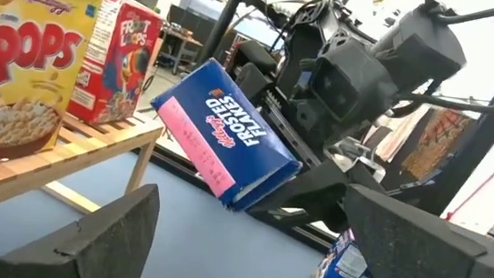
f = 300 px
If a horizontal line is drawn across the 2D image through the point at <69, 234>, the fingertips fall above it.
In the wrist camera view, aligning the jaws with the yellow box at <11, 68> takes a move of 12.9cm to the left and 4.0cm up.
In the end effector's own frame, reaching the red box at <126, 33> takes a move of 10.5cm to the left, 6.1cm up and 19.8cm forward.
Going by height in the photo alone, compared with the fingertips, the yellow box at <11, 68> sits higher.
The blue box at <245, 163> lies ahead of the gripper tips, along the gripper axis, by 2.7cm.
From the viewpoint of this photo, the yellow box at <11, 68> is 16.0cm away.
